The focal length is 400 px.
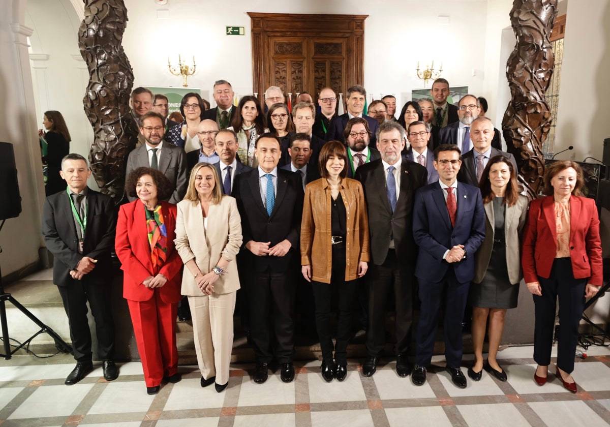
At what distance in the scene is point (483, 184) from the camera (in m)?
3.09

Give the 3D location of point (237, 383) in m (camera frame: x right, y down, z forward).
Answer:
(-0.54, 1.37, 3.24)

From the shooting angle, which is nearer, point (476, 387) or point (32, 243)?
point (476, 387)

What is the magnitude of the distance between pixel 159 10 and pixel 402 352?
7873 millimetres

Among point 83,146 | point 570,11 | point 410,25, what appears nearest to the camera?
point 570,11

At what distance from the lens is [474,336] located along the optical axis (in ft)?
10.8

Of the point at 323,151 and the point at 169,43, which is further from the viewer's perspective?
the point at 169,43

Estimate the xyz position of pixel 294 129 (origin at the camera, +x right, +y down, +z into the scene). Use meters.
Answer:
(-0.11, -0.92, 4.39)

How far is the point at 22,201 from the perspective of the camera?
452cm

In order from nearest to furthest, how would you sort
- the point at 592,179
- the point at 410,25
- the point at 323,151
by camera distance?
the point at 323,151, the point at 592,179, the point at 410,25

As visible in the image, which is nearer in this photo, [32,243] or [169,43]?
[32,243]

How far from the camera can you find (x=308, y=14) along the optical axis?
831 centimetres

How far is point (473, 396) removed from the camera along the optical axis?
3018 mm

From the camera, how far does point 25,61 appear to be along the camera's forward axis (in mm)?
4461

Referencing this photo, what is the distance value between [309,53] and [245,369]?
22.9 feet

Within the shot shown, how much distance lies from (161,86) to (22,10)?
384cm

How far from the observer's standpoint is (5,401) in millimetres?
3092

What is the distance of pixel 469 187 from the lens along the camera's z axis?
2984mm

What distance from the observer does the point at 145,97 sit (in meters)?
4.62

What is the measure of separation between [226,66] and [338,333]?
674 centimetres

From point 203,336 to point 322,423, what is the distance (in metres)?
1.06

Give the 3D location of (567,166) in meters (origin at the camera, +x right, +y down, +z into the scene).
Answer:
(1.86, -0.33, 2.85)

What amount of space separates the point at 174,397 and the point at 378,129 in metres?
2.62
